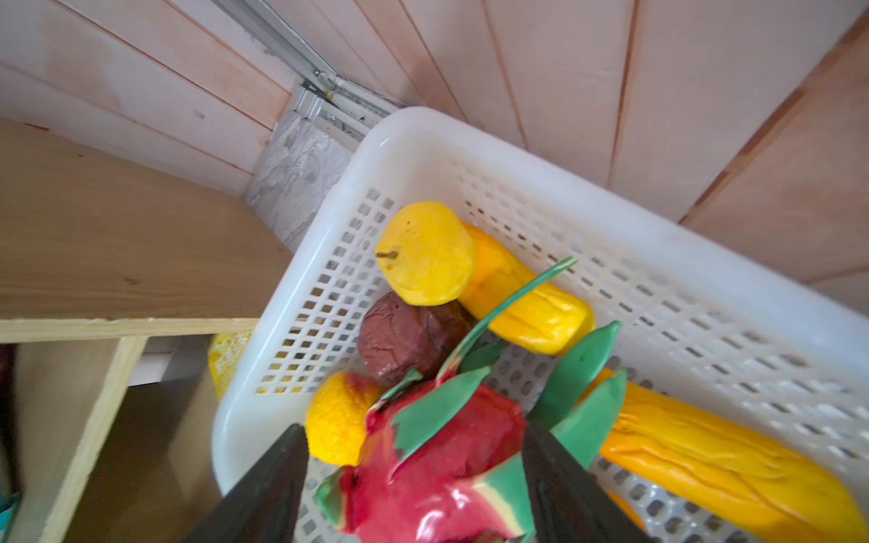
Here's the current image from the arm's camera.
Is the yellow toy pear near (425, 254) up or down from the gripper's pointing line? up
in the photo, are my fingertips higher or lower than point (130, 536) higher
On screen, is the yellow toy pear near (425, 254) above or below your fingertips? above
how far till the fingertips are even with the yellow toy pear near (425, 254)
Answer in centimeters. 8.0 centimeters
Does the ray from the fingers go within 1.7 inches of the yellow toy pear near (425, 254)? yes
